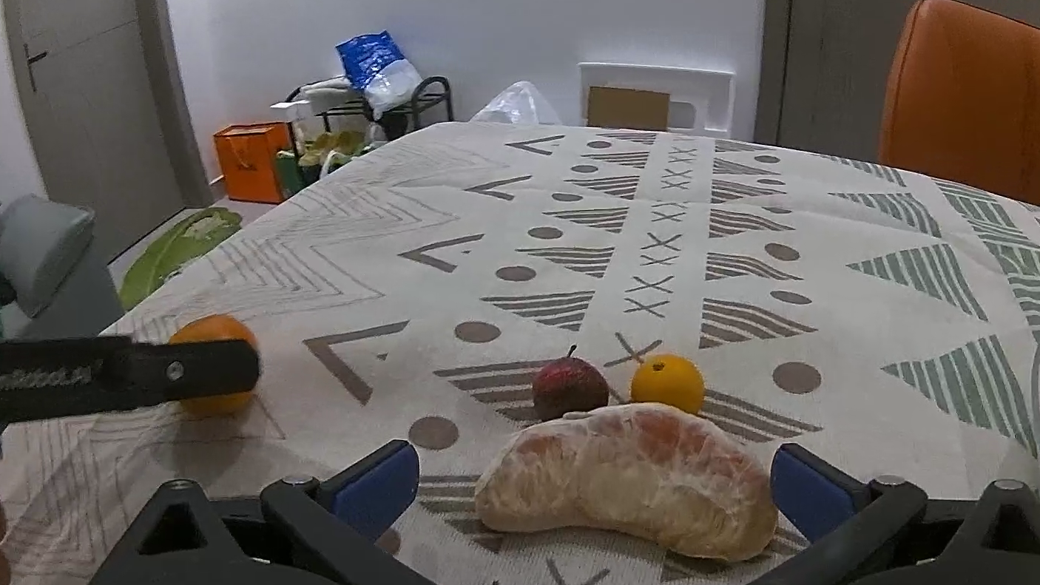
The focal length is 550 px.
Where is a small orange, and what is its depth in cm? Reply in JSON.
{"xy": [667, 382], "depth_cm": 18.2}
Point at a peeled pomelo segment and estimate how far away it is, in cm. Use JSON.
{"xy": [629, 484], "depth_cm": 15.6}
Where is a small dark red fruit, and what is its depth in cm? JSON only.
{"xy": [571, 390], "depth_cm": 18.0}
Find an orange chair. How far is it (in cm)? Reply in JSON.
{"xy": [1021, 122], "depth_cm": 52.6}
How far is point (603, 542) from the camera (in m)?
0.155
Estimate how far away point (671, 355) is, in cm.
19.0
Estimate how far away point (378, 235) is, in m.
0.307
